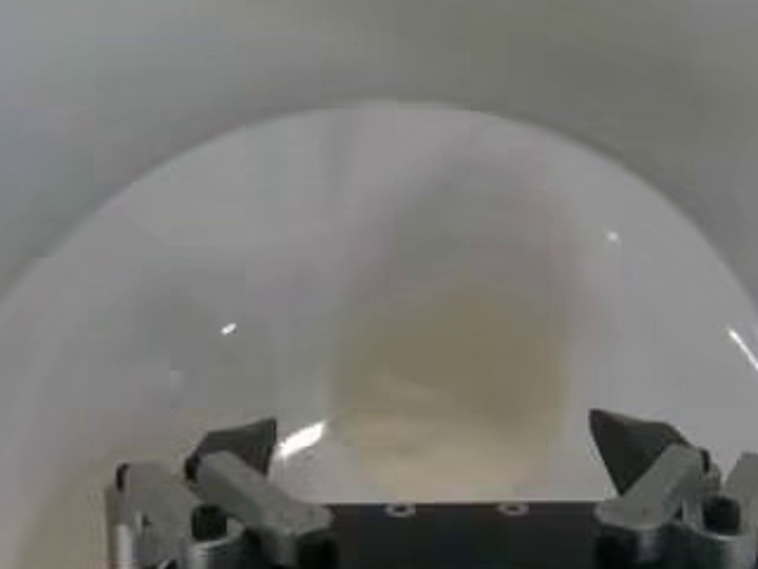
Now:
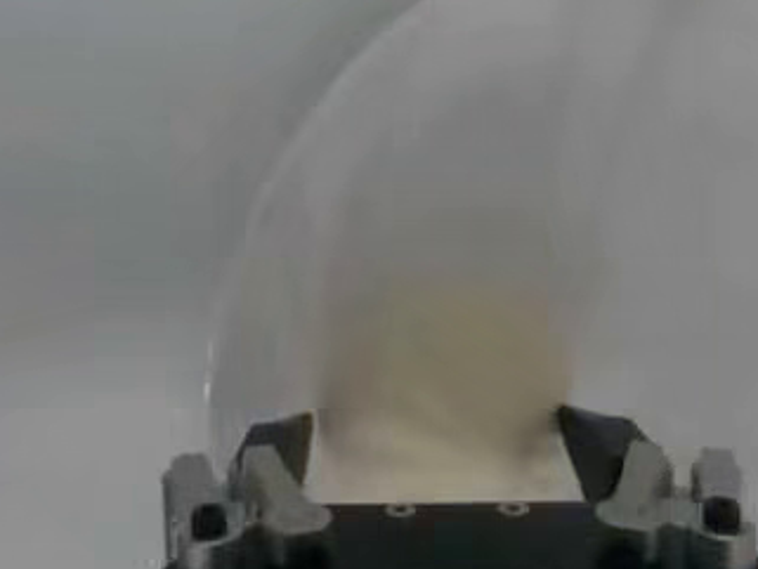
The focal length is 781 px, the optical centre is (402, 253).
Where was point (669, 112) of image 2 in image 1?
[377, 282]
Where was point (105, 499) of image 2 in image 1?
out of view
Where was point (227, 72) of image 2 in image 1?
out of view
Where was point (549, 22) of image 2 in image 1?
[246, 208]
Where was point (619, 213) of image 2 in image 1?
[334, 379]
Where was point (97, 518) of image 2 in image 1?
out of view
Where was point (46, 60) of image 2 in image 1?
out of view
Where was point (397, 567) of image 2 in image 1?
on the gripper
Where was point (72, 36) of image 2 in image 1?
out of view
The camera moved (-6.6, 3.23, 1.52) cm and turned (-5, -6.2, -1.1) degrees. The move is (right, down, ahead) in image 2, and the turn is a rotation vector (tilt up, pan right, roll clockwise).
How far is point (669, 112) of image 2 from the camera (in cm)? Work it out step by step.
Same point in image 1: (377, 282)
Lens distortion: small
Without the rotation = (377, 282) rotated by (5, 6.2, 1.1) degrees = (462, 214)
Disparity in x = 462 − 669 = -207 px
Pixels from centre = 462 − 402 = 60 px
Depth = (focal length × move right − pixels from centre × move ahead) ÷ disparity = (781 × (-6.6) − 60 × 1.52) ÷ (-207) = (-5154.6 − 91.2) ÷ (-207) = -5245.8 ÷ (-207) = 25.3 cm
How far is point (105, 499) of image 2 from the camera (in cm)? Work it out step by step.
Same point in image 1: out of view, so can't triangulate
Depth by eye ≈ 24.5 cm
